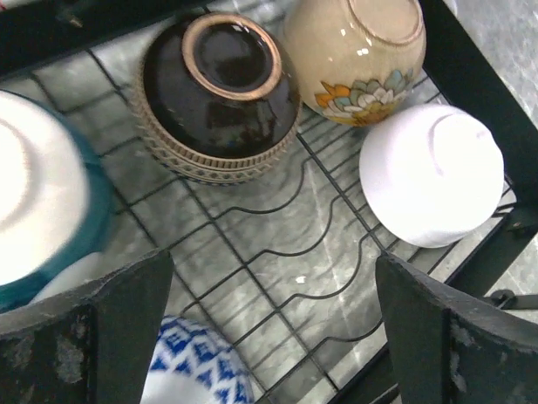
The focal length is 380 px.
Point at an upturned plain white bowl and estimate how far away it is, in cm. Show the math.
Position in the image: (432, 174)
Opposite edges: (370, 208), (494, 139)
Size in the image = sqrt((494 - 370)^2 + (208 - 139)^2) = 142 px
True size: about 10.0 cm
Distance = focal length * true size / size in the image = 380 * 10.0 / 142 = 26.8 cm
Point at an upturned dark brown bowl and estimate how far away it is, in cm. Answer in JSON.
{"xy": [220, 87], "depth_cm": 19.8}
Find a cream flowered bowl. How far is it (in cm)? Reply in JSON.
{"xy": [355, 48], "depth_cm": 24.5}
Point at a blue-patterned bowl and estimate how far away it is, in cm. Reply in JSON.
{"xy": [189, 380], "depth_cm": 17.3}
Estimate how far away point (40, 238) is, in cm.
16.0
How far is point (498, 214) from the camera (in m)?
0.34
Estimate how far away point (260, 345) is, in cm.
25.5
